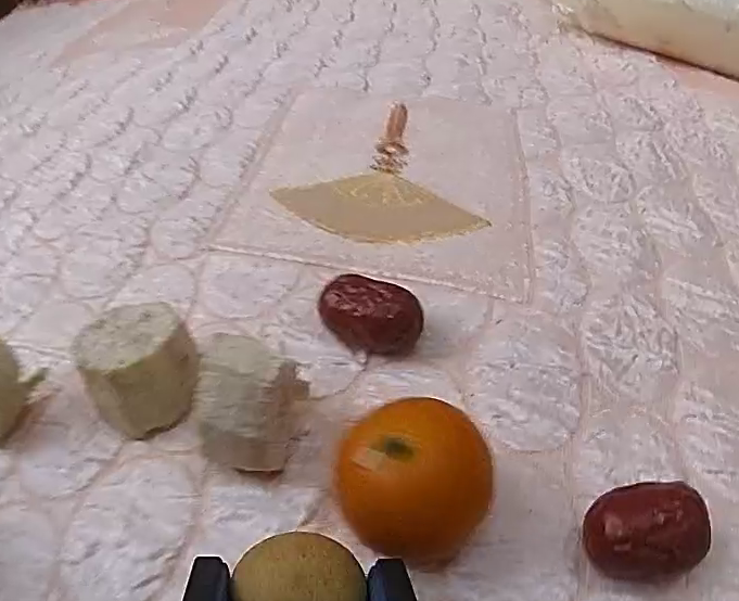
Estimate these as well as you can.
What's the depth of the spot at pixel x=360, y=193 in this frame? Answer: Maybe 240 millimeters.
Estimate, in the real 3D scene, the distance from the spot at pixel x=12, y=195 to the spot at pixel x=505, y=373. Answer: Looks like 220 millimeters.
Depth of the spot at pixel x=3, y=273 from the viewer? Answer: 217 millimeters from the camera.
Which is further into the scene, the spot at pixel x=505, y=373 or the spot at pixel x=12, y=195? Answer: The spot at pixel x=12, y=195 is the farther one.
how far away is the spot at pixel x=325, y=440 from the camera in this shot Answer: Its depth is about 157 millimeters.
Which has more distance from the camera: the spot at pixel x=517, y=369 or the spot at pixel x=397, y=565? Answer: The spot at pixel x=517, y=369 is farther.
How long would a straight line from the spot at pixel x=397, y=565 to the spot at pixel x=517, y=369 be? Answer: roughly 74 millimeters
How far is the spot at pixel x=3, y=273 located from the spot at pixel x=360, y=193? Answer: The distance is about 133 millimeters.
